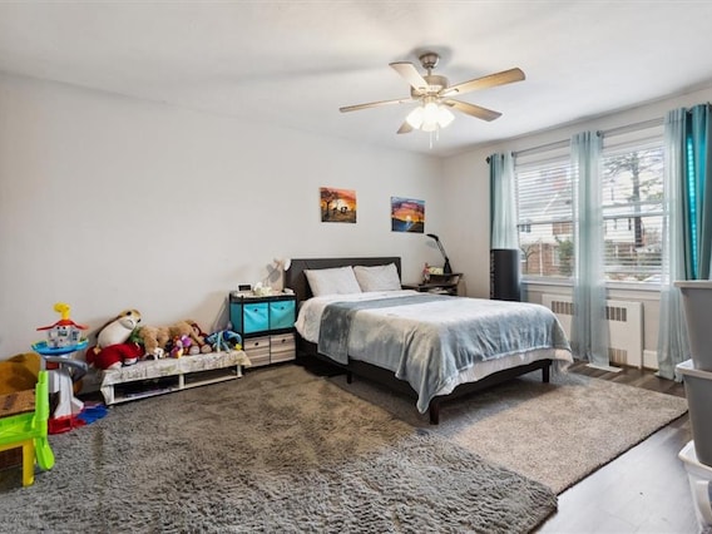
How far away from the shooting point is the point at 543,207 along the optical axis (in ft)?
14.9

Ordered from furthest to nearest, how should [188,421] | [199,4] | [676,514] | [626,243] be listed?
[626,243]
[188,421]
[199,4]
[676,514]

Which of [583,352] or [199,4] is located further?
[583,352]

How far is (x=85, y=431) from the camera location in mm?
2460

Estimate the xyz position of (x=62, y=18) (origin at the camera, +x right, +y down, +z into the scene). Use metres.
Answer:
(-1.75, -1.48, 2.26)

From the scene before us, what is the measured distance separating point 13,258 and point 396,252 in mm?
3925

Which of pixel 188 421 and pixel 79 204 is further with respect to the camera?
pixel 79 204

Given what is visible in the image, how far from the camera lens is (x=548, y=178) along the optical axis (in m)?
4.49

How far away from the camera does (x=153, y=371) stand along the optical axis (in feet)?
9.94

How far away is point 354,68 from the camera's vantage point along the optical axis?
286 centimetres

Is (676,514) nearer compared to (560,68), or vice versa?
(676,514)

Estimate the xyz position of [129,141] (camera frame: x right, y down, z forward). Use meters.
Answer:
(-2.01, -1.12, 3.37)

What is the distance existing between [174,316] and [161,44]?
2.26 meters

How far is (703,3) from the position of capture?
7.03 feet

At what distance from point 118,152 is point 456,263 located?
14.1ft

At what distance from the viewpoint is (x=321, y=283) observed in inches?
164

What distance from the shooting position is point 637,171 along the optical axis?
12.4 ft

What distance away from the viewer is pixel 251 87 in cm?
321

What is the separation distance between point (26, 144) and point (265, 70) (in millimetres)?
1941

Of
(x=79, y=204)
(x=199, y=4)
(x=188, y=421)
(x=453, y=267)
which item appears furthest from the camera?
(x=453, y=267)

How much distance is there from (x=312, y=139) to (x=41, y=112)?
246 centimetres

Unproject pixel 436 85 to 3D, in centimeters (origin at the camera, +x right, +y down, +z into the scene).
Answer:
(56, -126, 263)

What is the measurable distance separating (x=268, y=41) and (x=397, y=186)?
2.95 meters
